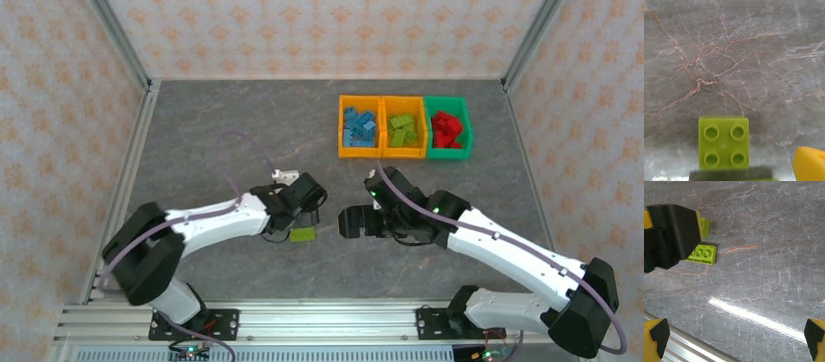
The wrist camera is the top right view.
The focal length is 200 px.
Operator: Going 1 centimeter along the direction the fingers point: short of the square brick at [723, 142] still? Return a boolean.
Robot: True
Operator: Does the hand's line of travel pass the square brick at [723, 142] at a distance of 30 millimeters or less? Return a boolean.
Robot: True
